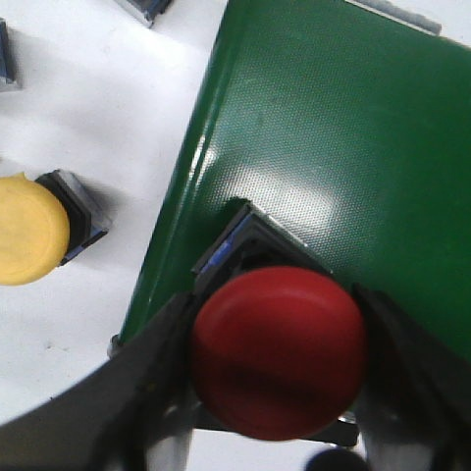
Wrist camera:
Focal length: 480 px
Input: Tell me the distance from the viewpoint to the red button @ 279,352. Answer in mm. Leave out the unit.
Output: 101
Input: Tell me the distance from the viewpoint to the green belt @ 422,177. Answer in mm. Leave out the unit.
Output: 190
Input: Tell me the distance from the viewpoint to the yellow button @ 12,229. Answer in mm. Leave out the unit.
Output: 169
